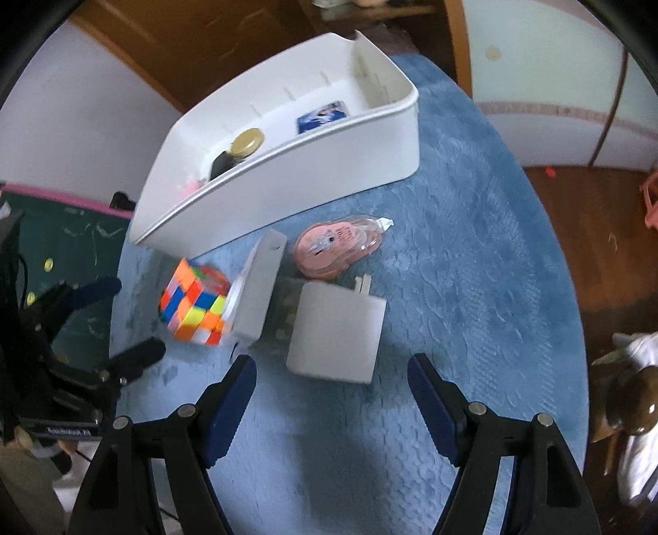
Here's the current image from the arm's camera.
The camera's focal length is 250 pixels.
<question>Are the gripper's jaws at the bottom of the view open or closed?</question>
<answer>The gripper is open.</answer>
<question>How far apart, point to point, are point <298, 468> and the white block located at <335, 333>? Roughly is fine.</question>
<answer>Best guess: 12 cm.</answer>
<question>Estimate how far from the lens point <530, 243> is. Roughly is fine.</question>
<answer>Roughly 15 cm from the viewpoint.</answer>
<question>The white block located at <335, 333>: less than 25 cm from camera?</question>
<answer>yes</answer>
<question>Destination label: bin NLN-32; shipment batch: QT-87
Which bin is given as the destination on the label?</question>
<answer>Bin NLN-32</answer>
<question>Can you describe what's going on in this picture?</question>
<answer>A dark gripper reaches in over a round surface with a blue covering, where a white bin, a colourful puzzle cube, a pink correction-tape-style dispenser and a white plug adapter are sitting. Another dark mechanical arm or gripper is visible on the left. Around the table are a wooden floor, some wooden furniture and a green board with a pink edge.</answer>
